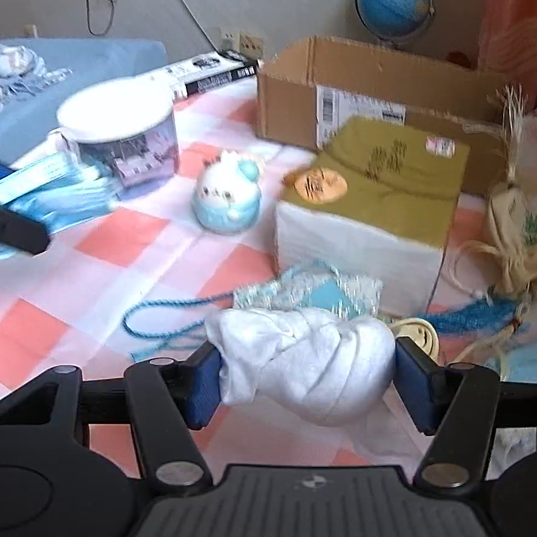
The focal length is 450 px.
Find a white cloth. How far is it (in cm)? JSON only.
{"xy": [327, 368], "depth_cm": 12.0}
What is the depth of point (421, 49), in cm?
126.2
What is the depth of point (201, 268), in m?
0.288
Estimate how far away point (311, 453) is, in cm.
19.6
